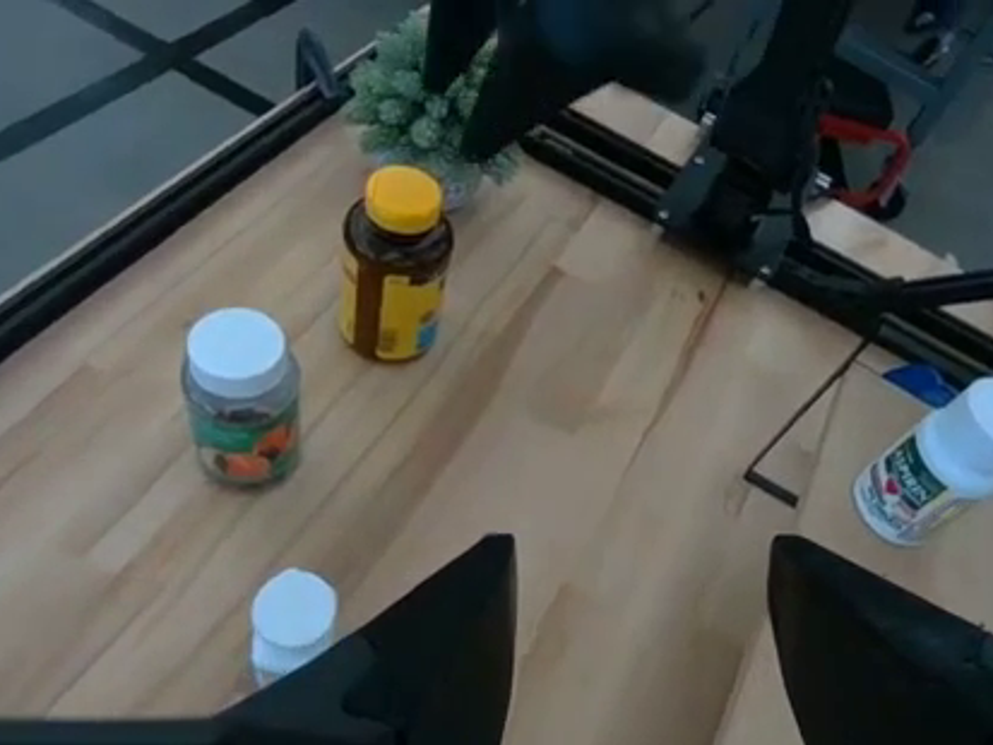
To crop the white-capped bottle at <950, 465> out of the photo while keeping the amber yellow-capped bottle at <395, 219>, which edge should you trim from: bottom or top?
Bottom.

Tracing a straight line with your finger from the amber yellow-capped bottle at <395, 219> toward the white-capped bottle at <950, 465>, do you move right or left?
Right.

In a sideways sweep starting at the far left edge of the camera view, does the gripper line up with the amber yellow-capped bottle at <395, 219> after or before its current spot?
Before.

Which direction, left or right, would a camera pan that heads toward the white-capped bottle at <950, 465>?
Right.

